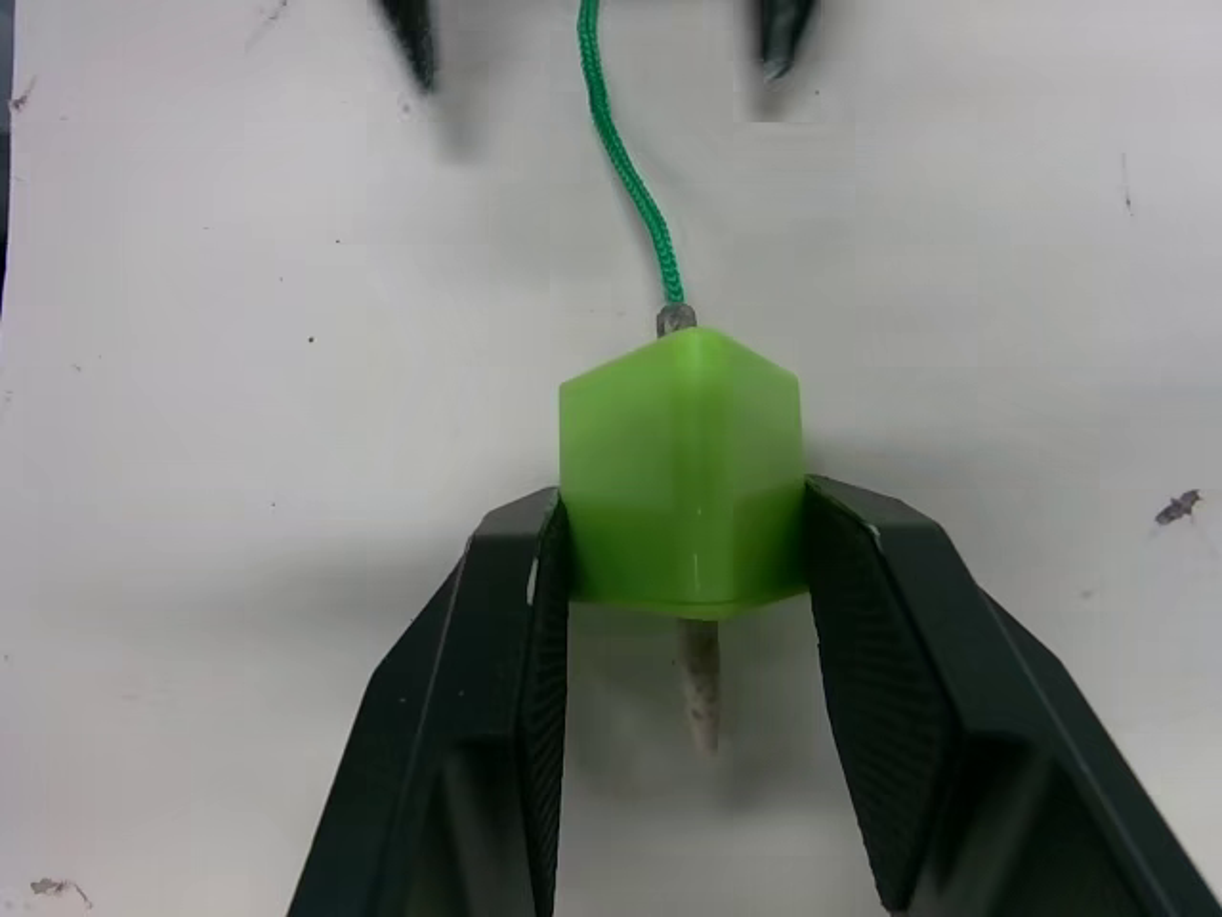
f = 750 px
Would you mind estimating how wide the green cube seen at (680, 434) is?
about 30 millimeters
